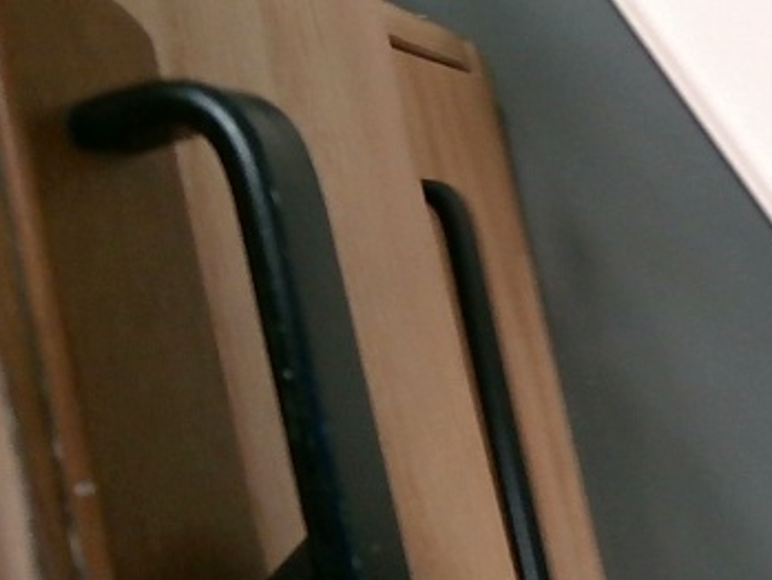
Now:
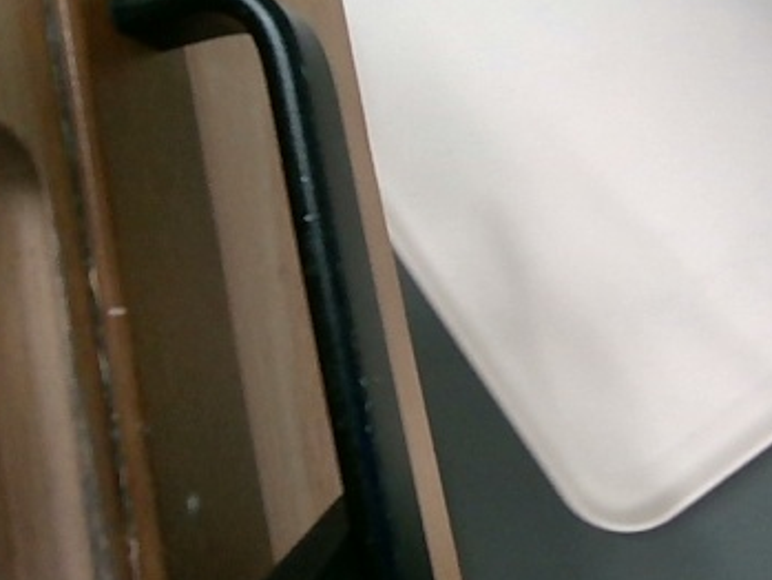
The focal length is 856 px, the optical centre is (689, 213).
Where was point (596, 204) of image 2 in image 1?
out of view
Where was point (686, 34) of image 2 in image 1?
out of view
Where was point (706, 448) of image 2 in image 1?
out of view
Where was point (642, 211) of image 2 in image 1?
out of view
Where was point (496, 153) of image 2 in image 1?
out of view
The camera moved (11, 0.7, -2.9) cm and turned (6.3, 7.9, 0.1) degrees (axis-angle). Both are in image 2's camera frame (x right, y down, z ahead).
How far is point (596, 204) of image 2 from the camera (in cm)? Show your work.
Same point in image 1: out of view, so can't triangulate
Depth: about 40.9 cm
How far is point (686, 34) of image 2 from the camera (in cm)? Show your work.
Same point in image 1: out of view, so can't triangulate
Depth: about 41.6 cm
